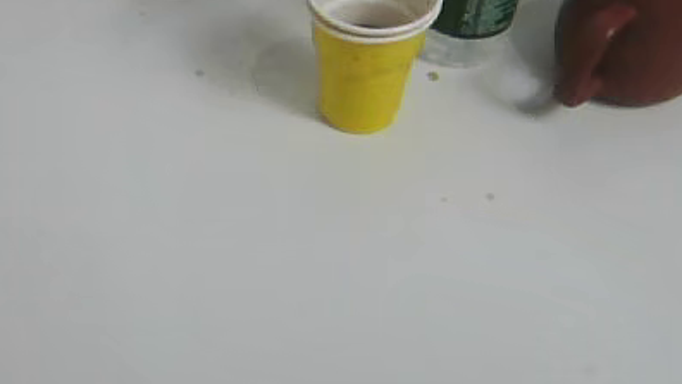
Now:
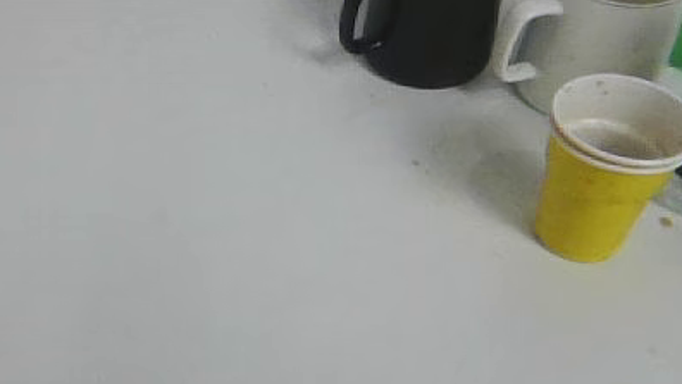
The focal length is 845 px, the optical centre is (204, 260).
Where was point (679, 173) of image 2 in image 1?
[434, 28]
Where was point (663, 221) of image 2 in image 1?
[431, 75]
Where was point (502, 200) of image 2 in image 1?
[286, 91]
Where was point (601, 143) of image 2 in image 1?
[359, 19]
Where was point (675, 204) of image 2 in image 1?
[438, 57]
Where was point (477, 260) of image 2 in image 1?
[277, 155]
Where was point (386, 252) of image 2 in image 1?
[191, 169]
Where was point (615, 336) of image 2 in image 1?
[411, 195]
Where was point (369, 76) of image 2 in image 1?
out of view
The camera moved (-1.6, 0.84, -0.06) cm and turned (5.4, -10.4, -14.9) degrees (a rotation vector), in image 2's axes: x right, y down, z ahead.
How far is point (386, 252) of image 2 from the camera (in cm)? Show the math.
In image 1: (191, 169)
Lens distortion: small
With the camera's turn undone = (191, 169) rotated by (-5.4, 10.4, 14.9) degrees = (358, 267)
Shift in x = 358 - 386 = -28 px
Pixels from centre = 358 - 204 = 154 px
Depth = (focal length · move right - pixels from centre · move ahead) / shift = (845 · (-1.6) - 154 · (-0.06)) / (-28) = (-1352 - (-9.24)) / (-28) = -1342.76 / (-28) = 48.0 cm
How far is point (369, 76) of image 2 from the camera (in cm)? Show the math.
In image 1: out of view, so can't triangulate
Depth by eye ≈ 59.7 cm
